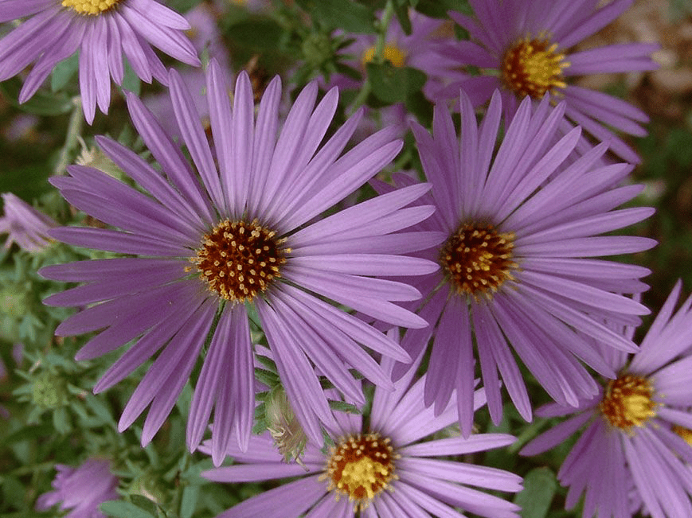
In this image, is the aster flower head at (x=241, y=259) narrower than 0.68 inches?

no

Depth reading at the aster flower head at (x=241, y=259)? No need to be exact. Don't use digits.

four inches

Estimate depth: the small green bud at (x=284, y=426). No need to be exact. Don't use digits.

four inches

